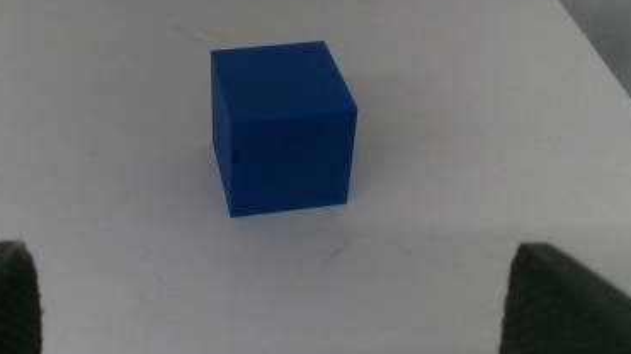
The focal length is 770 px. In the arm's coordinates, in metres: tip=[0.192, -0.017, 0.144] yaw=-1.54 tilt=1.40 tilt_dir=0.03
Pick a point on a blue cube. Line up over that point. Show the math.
Blue cube: at (279, 128)
Spot straight below the gripper: below the picture
Offset right in the picture ≈ 0.011 m
Offset up in the picture ≈ 0.156 m
Picture right, in the arm's axes = (cos(yaw), sin(yaw)) = (cos(-1.54), sin(-1.54)) = (0.031, -1.000)
Picture up, in the arm's axes = (-sin(yaw), cos(yaw)) = (1.000, 0.031)
Move = offset right × picture right + offset up × picture up = 0.011 × (0.031, -1.000) + 0.156 × (1.000, 0.031) = (0.156, -0.006) m
Target = tip + move = (0.192, -0.017) + (0.156, -0.006) = (0.348, -0.023) m
Distance to move = √(0.156² + (-0.006)²) = 0.156 m
Already lined up (within 0.02 m)? 0.156 ≥ 0.02, so no
